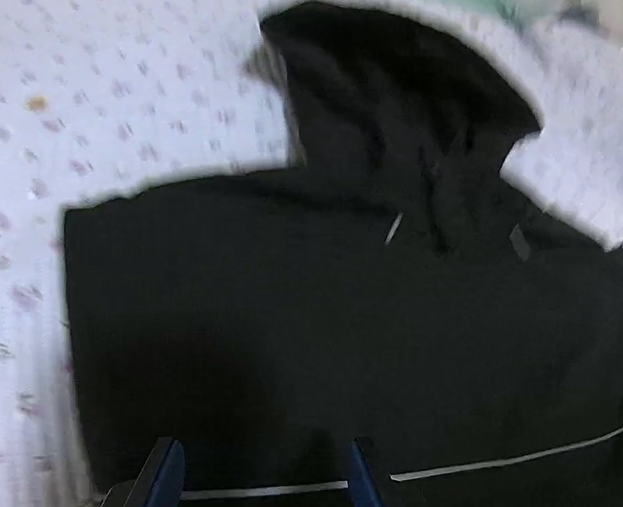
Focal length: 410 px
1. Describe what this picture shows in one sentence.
A black hooded garment with thin pale stripes is spread out on white fabric with a small floral pattern, with the dark and blue tips of a gripper at the bottom edge.
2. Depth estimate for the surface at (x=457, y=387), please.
approximately 19.6cm
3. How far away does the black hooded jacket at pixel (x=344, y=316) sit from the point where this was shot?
approximately 19.9cm
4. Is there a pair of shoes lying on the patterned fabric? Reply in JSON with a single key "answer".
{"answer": "no"}
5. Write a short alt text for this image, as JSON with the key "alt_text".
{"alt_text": "Black hooded garment laid flat on white floral fabric, seen from above a gripper"}
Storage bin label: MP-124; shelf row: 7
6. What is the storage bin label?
MP-124
